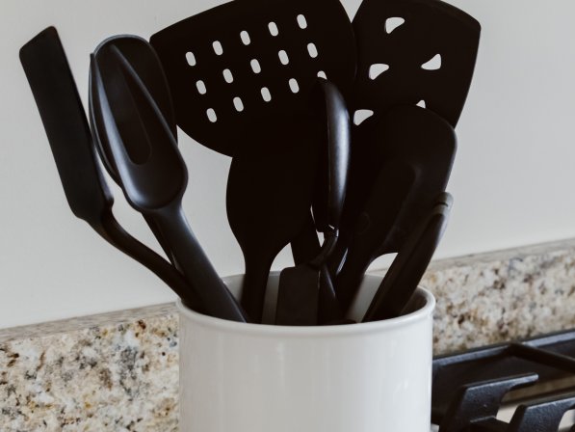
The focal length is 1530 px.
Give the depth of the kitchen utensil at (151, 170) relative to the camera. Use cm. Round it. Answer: 93 centimetres
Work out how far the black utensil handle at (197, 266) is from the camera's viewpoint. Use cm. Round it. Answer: 95 centimetres
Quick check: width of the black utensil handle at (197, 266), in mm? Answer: 17 millimetres
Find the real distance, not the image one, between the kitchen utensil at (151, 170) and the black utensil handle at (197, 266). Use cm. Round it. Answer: 7 centimetres
